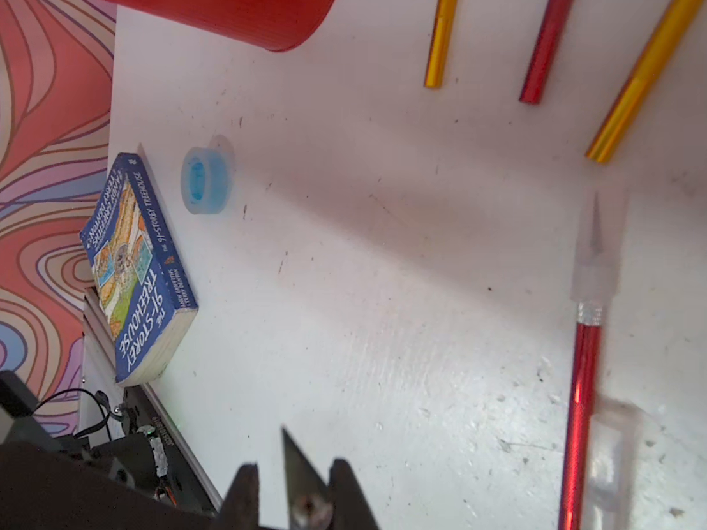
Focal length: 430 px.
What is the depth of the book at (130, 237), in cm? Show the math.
True size ~ 21.4 cm
Opposite edges: (112, 165), (163, 368)
Size in pixels = sqrt((163 - 112)**2 + (368 - 165)**2) = 209 px
Depth = focal length * true size / size in pixels = 430 * 21.4 / 209 = 44.0 cm
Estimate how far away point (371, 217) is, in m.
0.238
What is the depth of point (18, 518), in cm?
9.4
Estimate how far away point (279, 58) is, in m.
0.293
